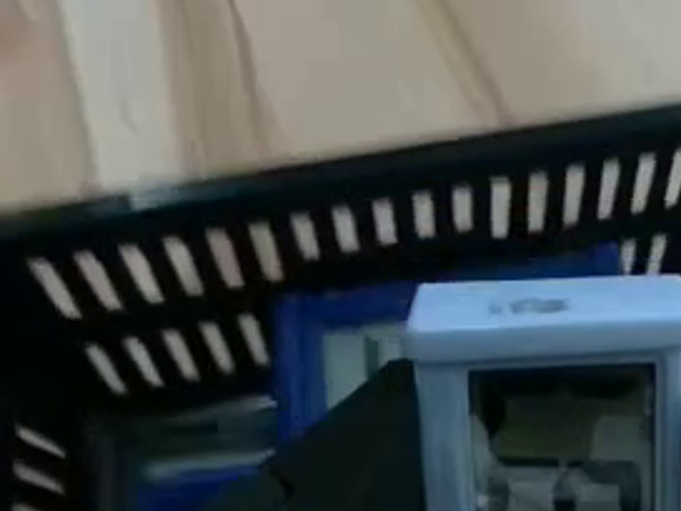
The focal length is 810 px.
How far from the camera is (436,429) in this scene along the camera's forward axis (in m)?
0.095

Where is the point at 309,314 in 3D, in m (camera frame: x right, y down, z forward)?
(-0.005, 0.010, 0.145)

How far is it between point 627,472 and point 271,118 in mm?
144

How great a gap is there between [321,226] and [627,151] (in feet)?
0.180

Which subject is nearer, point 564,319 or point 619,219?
point 564,319

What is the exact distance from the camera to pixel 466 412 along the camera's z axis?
9.4 centimetres

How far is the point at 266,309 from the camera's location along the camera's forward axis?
6.10 inches

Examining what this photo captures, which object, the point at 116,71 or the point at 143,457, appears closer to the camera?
the point at 143,457

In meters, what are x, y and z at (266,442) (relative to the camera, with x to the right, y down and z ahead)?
(-0.014, 0.036, 0.164)

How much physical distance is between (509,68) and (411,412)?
5.79 inches

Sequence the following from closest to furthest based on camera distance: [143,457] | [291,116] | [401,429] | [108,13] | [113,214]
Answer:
[401,429] → [113,214] → [143,457] → [291,116] → [108,13]

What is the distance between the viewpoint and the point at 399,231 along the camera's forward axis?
14.4 centimetres

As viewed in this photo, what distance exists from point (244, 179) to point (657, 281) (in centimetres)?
6.8

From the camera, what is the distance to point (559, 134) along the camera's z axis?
0.448ft

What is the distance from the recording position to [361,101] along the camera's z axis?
21.4 cm

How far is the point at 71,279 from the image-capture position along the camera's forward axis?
0.142 metres

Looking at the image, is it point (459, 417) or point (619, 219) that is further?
point (619, 219)

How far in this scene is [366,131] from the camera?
0.683 feet

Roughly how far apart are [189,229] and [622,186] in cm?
7.6

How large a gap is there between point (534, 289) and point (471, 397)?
1.6 cm

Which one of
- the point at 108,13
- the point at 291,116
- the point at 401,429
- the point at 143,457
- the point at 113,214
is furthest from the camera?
the point at 108,13

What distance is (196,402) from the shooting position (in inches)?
6.70

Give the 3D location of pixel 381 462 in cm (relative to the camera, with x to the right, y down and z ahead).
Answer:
(0.4, 1.9, 7.7)
